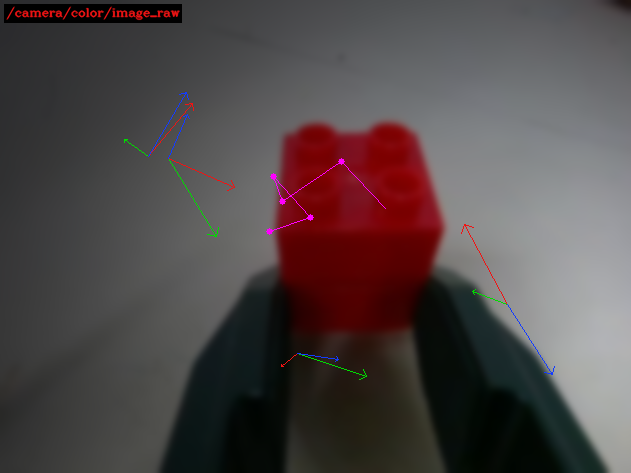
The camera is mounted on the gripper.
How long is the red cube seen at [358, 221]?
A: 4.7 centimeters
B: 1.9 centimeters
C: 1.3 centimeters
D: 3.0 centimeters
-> A
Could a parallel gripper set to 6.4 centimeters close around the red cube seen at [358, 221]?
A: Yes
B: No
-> A
